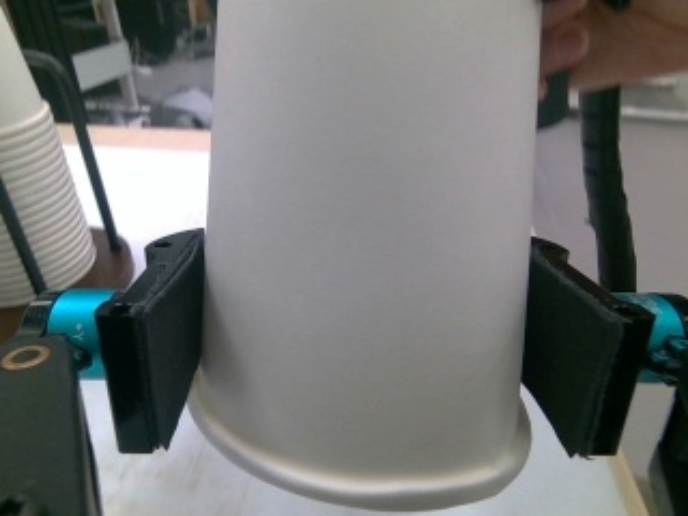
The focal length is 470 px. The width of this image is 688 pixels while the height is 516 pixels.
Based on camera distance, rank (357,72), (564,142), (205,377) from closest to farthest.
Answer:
(357,72) < (205,377) < (564,142)

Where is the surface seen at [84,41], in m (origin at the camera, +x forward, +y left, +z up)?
(2.222, 1.293, 1.080)

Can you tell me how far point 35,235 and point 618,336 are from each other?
258 mm

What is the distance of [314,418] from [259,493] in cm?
12.6

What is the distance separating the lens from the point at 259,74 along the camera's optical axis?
72mm

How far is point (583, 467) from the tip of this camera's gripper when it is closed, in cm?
14.7

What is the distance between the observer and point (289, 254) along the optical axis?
0.243ft

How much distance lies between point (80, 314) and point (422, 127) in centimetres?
6.6

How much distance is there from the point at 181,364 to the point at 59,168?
0.215 metres

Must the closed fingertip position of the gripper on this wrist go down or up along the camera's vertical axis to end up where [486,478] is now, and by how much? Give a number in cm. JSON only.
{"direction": "down", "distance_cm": 2.9}

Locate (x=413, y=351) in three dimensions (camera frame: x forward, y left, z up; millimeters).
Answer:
(74, -11, -15)

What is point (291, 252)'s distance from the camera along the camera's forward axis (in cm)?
7.4

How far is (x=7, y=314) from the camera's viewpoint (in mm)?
239

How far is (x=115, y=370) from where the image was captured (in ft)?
0.226

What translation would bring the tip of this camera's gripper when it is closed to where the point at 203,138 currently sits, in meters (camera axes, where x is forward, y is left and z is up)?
(0.389, 0.156, 0.139)

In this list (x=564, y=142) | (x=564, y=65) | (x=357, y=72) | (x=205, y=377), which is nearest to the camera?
(x=357, y=72)

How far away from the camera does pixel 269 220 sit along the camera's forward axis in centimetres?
7.5

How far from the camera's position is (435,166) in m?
0.071

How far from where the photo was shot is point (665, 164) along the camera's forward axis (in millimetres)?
2324

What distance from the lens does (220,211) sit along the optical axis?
3.22 inches

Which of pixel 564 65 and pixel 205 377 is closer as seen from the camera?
pixel 205 377

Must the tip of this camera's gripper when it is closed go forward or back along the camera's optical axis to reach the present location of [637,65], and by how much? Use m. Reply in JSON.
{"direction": "forward", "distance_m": 0.065}

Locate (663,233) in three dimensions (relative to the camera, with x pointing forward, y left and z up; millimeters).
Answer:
(1803, -1171, 91)

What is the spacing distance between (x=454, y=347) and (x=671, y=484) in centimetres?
3.5

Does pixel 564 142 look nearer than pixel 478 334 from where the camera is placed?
No

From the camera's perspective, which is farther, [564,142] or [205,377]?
[564,142]

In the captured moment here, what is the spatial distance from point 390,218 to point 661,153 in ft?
9.478
